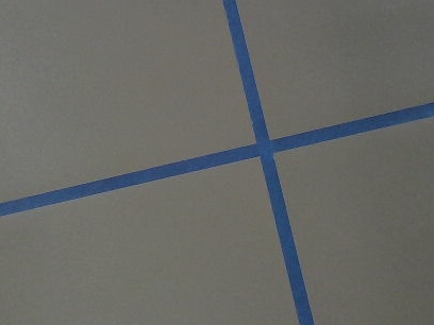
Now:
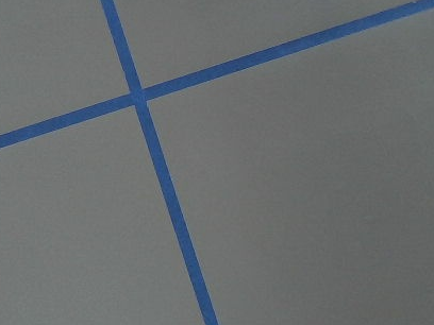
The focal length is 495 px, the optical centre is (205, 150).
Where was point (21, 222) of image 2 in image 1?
[129, 269]
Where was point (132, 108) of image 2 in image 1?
[257, 159]
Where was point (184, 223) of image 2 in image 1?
[305, 292]
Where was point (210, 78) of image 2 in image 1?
[345, 134]
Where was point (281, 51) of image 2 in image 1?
[427, 111]
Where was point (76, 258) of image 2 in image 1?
[182, 316]
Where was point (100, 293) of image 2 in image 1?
out of view
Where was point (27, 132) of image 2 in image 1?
[145, 174]
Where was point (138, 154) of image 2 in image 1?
[260, 209]
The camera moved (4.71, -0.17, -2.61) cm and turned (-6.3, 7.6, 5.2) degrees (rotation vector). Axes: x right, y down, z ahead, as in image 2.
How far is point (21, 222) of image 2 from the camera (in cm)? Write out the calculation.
Same point in image 1: (129, 269)
Lens distortion: small
With the camera's turn undone = (129, 269) rotated by (6.3, -7.6, -5.2) degrees = (71, 225)
Disparity in x = 71 - 21 = 50 px
Pixels from centre = 71 - 205 = -134 px
Depth = (focal length × move right - pixels from centre × move ahead) / disparity = (495 × 4.71 - (-134) × (-2.61)) / 50 = (2331.45 - 349.74) / 50 = 1981.71 / 50 = 39.6 cm
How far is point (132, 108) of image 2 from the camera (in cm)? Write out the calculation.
Same point in image 1: (257, 159)
Lens distortion: small
With the camera's turn undone = (257, 159) rotated by (6.3, -7.6, -5.2) degrees = (189, 103)
Disparity in x = 189 - 132 = 57 px
Pixels from centre = 189 - 205 = -16 px
Depth = (focal length × move right - pixels from centre × move ahead) / disparity = (495 × 4.71 - (-16) × (-2.61)) / 57 = (2331.45 - 41.76) / 57 = 2289.69 / 57 = 40.2 cm
